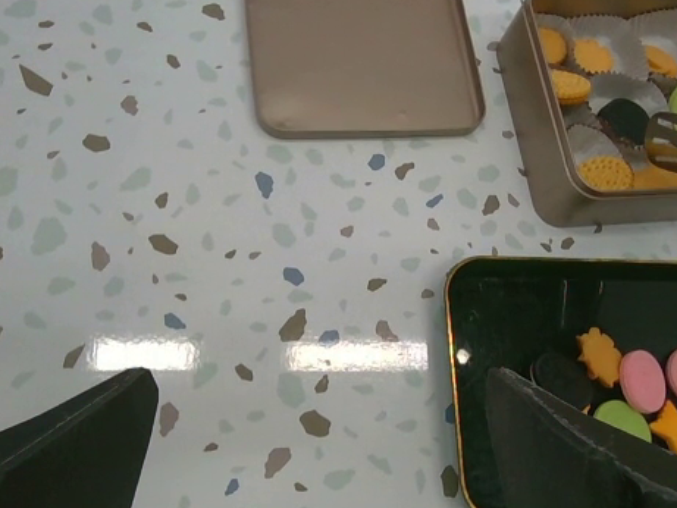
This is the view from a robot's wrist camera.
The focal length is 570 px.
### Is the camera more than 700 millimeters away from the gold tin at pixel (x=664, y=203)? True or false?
false

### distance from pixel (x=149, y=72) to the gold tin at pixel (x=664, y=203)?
404 millimeters

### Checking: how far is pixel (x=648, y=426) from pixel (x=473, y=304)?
148 millimeters

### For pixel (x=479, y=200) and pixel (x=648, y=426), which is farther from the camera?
pixel (x=479, y=200)

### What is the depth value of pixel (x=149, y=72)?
443 millimeters

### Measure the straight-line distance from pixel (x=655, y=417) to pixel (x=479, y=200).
206 millimeters

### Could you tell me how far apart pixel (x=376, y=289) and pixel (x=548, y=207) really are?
151 millimeters

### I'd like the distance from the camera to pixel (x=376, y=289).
410 millimeters

